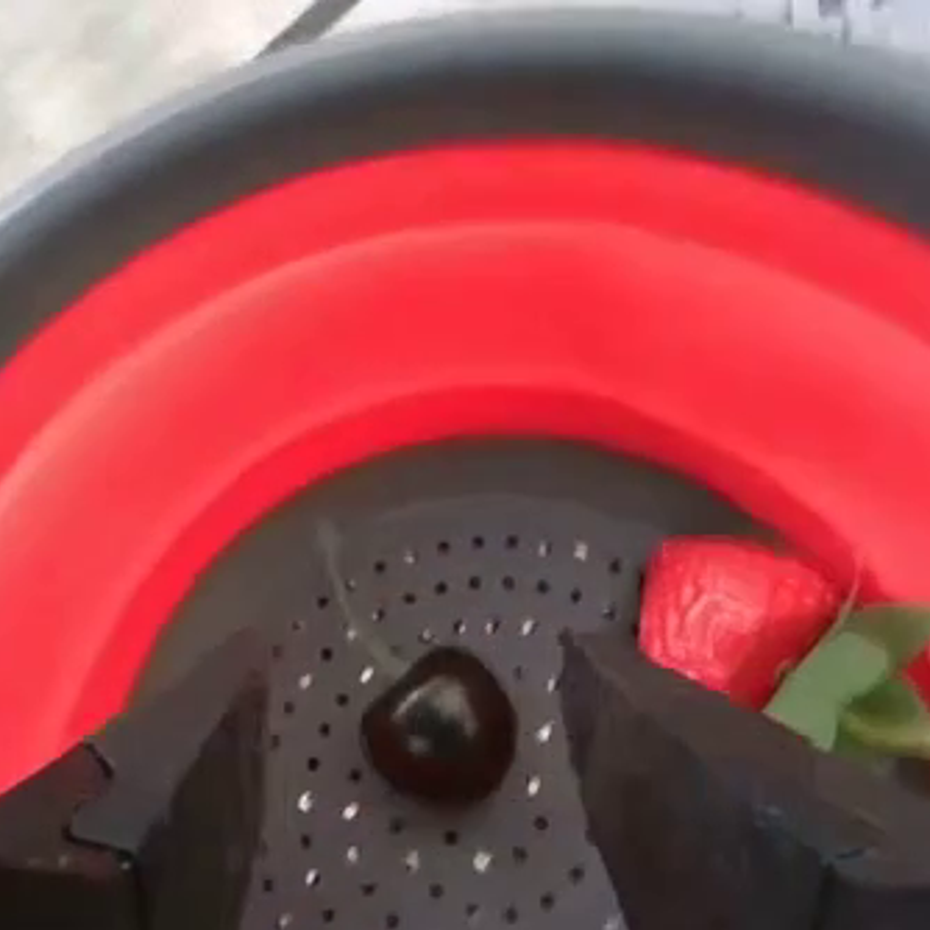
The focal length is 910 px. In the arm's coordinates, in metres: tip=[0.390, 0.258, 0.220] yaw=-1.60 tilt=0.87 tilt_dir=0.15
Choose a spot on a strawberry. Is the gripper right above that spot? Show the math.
Strawberry: at (739, 613)
Where the gripper would land: (456, 760)
Gap right in the picture ≈ 0.045 m
Gap up in the picture ≈ 0.015 m
Picture right, in the arm's axes = (cos(yaw), sin(yaw)) = (cos(-1.60), sin(-1.60)) = (-0.029, -1.000)
Picture up, in the arm's axes = (-sin(yaw), cos(yaw)) = (1.000, -0.029)
Move = gap right * picture right + gap up * picture up = 0.045 * (-0.029, -1.000) + 0.015 * (1.000, -0.029) = (0.014, -0.045) m
New position = tip + move = (0.390, 0.258) + (0.014, -0.045) = (0.404, 0.213) m
Length of the move = sqrt(0.014^2 + (-0.045)^2) = 0.047 m
Lined up (within 0.02 m)? 0.047 >= 0.02, so no
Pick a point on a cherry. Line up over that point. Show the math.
Cherry: at (438, 728)
Where the gripper would land: (456, 760)
Gap right in the picture ≈ -0.003 m
Gap up in the picture ≈ 0.006 m
Picture right, in the arm's axes = (cos(yaw), sin(yaw)) = (cos(-1.60), sin(-1.60)) = (-0.029, -1.000)
Picture up, in the arm's axes = (-sin(yaw), cos(yaw)) = (1.000, -0.029)
Move = gap right * picture right + gap up * picture up = -0.003 * (-0.029, -1.000) + 0.006 * (1.000, -0.029) = (0.006, 0.003) m
New position = tip + move = (0.390, 0.258) + (0.006, 0.003) = (0.396, 0.261) m
Length of the move = sqrt(0.006^2 + 0.003^2) = 0.007 m
Lined up before moving (within 0.02 m)? 0.007 < 0.02, so yes
